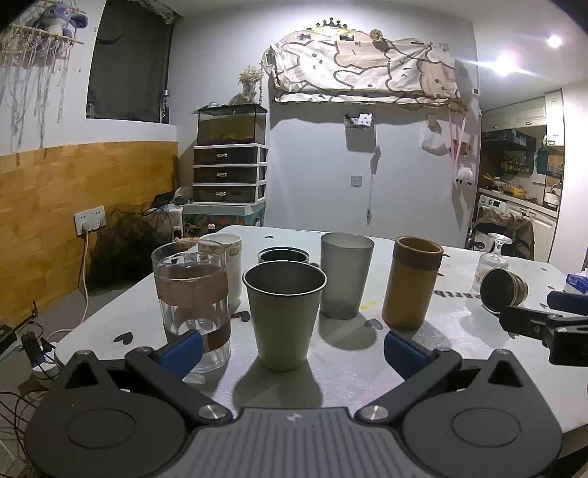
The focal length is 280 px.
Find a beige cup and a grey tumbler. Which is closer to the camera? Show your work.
Beige cup: pixel (286, 317), depth: about 24.8 cm
Grey tumbler: pixel (346, 254), depth: about 34.8 cm
Comparison: 24.8 < 34.8
Answer: beige cup
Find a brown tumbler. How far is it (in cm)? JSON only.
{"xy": [417, 257], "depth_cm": 32.2}
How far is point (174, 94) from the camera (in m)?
1.254
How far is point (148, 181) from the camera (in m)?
1.185
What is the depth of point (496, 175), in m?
2.656
